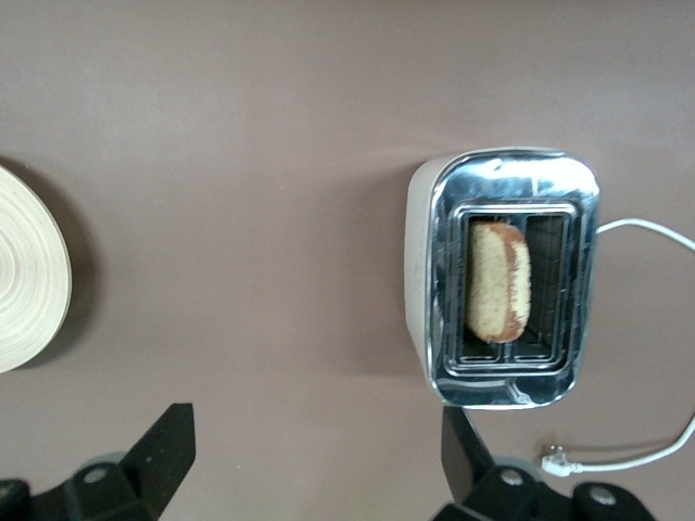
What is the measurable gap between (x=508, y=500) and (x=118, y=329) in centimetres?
60.7

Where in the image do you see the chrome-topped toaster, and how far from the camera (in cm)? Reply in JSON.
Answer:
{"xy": [434, 272], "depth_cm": 38.1}

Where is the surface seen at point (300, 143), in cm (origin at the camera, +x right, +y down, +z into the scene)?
(-6.4, -15.1, 53.7)

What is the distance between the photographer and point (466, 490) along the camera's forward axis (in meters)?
0.118

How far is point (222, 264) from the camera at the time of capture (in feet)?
1.857

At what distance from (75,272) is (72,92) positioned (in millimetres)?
233

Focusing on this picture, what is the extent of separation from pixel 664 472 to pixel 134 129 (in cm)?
90.4

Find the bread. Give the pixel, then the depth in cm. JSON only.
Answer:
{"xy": [500, 280], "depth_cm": 34.7}

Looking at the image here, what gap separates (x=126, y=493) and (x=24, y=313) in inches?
22.07

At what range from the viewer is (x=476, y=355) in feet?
1.339

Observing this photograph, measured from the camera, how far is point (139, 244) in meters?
0.560

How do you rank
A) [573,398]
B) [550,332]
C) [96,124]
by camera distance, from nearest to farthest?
1. [550,332]
2. [96,124]
3. [573,398]

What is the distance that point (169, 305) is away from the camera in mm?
577

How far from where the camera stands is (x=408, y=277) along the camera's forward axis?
0.500 metres

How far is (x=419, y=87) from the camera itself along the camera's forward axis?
52.5 cm

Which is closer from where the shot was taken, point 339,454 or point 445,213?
point 445,213

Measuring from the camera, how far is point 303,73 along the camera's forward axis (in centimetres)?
52.0

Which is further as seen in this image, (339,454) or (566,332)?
(339,454)

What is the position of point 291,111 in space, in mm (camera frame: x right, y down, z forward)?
(-74, -190, 529)
